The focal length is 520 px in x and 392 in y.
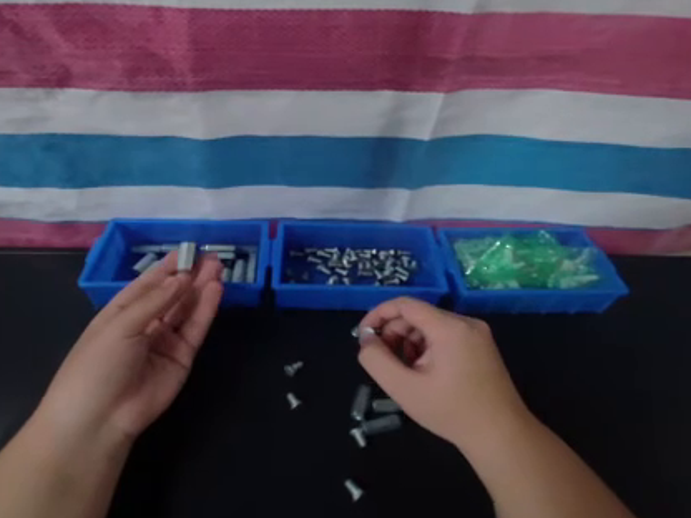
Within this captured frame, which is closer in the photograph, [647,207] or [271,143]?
[271,143]

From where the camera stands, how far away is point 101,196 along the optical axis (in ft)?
1.434

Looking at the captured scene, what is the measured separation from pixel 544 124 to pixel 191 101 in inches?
10.48

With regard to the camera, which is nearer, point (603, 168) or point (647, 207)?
point (603, 168)

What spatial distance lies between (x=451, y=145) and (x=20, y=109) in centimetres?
32.1

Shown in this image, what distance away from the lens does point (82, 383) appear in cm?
32.9

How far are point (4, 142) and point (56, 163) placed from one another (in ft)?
0.136

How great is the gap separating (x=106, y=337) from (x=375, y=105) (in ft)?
0.884

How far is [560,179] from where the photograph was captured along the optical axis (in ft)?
1.471

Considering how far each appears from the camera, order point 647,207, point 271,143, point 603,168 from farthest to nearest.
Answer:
point 647,207, point 603,168, point 271,143

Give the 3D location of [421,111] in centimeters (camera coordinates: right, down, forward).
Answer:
(5.7, -14.4, 36.5)

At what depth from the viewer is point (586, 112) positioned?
37.7 centimetres

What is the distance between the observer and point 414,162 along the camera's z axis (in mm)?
423

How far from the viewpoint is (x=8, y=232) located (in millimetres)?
493

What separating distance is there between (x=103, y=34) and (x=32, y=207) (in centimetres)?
24.3

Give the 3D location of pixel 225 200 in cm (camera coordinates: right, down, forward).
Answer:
(-10.8, -6.9, 45.9)

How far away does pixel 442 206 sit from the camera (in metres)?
0.492

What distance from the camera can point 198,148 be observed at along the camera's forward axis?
0.390 metres

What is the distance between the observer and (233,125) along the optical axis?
1.183 ft

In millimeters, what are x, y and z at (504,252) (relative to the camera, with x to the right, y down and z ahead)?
(138, -10, 469)

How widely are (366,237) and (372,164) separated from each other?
0.117 m

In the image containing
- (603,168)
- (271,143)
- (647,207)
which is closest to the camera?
(271,143)
